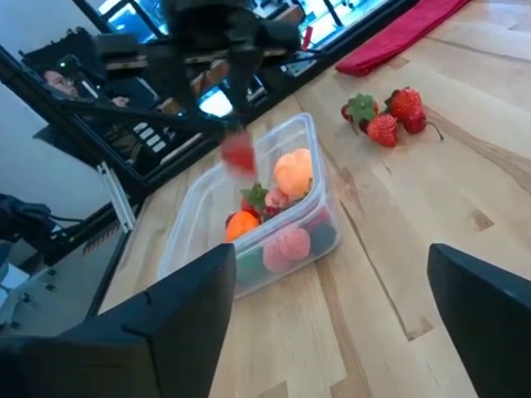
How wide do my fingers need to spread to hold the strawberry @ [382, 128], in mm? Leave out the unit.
30
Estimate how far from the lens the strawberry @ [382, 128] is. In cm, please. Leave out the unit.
36.6
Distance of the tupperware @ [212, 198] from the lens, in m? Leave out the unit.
0.442
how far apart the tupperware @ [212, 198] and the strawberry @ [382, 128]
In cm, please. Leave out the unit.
21.8
